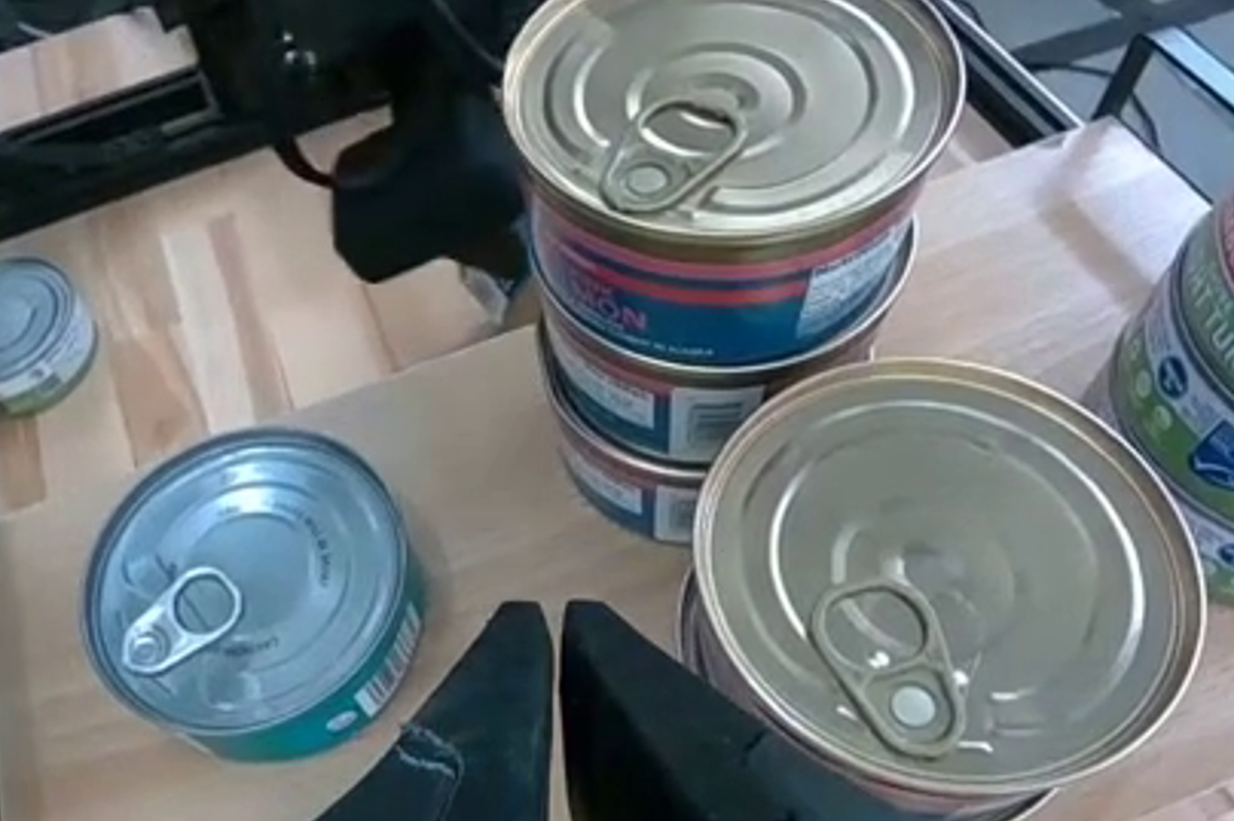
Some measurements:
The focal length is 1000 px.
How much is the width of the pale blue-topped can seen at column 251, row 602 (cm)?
Probably around 9.0 centimetres.
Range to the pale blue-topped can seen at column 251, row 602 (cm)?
25.1 centimetres or so.
